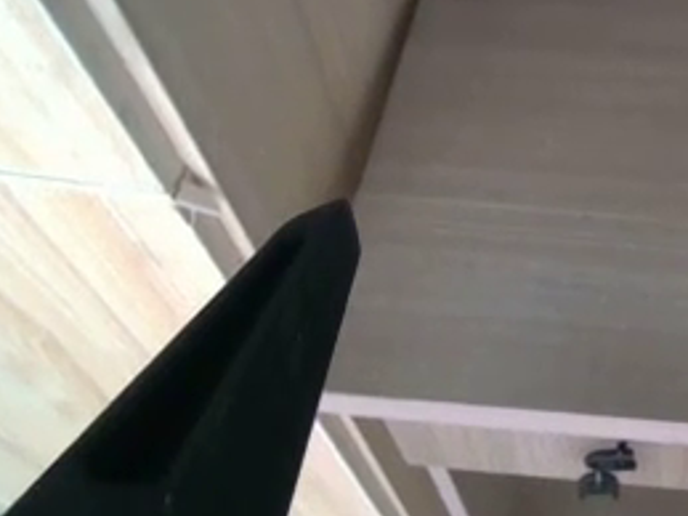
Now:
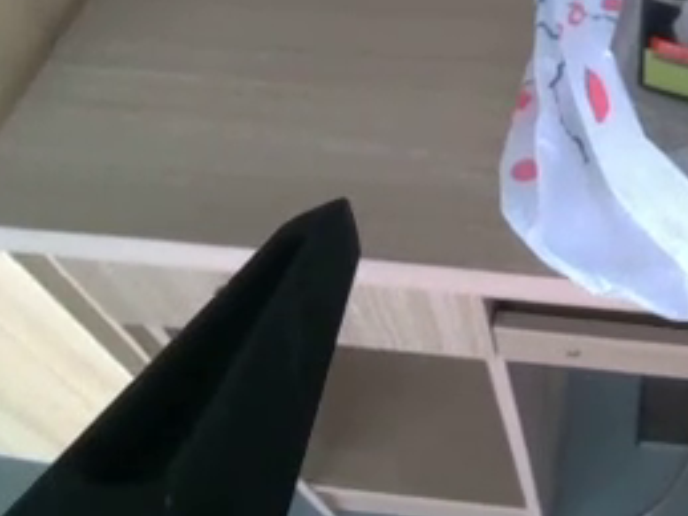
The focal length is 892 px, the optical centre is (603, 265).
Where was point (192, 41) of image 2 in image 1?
[515, 162]
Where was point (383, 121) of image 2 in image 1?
out of view
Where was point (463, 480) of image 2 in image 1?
out of view
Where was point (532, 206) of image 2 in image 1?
out of view
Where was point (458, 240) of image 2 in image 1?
out of view
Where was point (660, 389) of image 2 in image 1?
out of view
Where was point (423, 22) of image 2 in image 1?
out of view
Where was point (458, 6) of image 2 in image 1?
out of view
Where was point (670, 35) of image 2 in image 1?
out of view
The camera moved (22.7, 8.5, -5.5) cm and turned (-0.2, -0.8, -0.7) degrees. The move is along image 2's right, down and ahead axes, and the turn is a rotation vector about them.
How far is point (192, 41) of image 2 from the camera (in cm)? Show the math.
Same point in image 1: (515, 162)
Lens distortion: small
Corrected for the turn = (515, 162) rotated by (0.2, 0.8, 0.7) degrees = (529, 158)
Parallax in x = 529 - 192 = 337 px
Pixels from centre = 529 - 603 = -74 px
Depth = (focal length * move right - pixels from centre * move ahead) / parallax = (892 * 22.7 - (-74) * (-5.5)) / 337 = (20248.4 - 407) / 337 = 19841.4 / 337 = 58.9 cm
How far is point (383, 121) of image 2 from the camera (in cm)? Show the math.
Same point in image 1: out of view, so can't triangulate
Estimated depth ~ 54.7 cm
